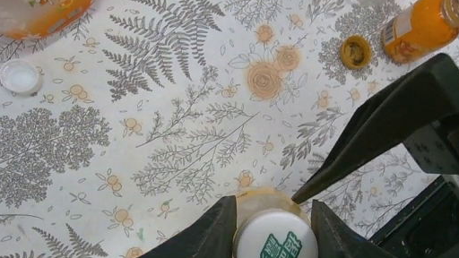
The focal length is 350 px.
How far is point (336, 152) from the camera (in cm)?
21.8
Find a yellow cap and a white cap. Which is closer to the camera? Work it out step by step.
Yellow cap: pixel (355, 49), depth ≈ 44.9 cm
White cap: pixel (276, 253), depth ≈ 12.1 cm
Depths: 12.1 < 44.9
Answer: white cap
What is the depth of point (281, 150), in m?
0.412
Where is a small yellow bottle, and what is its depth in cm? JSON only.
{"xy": [431, 23], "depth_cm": 39.0}
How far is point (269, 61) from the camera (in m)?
0.412
